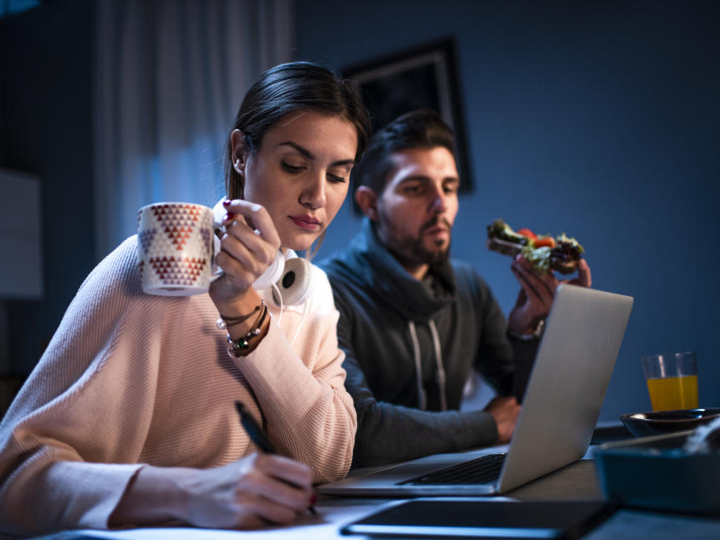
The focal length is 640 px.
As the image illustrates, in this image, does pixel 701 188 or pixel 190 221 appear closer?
pixel 190 221

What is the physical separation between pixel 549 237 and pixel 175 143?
7.68ft

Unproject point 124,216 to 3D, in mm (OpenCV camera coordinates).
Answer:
(-1345, -306, 3655)

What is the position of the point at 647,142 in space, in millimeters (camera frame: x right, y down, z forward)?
(1124, -499, 2494)

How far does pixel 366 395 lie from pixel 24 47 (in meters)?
3.91

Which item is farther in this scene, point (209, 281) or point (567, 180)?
point (567, 180)

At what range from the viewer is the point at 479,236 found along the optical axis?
283cm

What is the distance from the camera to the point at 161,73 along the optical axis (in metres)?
3.58

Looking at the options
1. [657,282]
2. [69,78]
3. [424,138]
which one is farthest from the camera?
[69,78]

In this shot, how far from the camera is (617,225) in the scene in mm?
2535

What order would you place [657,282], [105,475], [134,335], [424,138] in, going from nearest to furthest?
[105,475], [134,335], [424,138], [657,282]

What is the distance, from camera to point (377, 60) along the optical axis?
9.93ft

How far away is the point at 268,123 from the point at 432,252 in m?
0.94

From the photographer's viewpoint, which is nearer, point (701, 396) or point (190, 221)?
point (190, 221)

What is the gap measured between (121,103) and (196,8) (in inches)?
27.3

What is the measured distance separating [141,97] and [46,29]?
1.04 meters

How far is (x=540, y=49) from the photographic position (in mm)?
2706

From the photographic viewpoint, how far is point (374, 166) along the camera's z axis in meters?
2.15

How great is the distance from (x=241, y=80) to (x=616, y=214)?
1.99 m

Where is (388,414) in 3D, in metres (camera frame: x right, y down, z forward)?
(0.06, 0.33, 1.44)

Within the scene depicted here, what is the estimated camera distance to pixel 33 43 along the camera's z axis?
4168 mm

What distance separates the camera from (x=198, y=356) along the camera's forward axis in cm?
106

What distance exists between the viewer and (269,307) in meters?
1.22
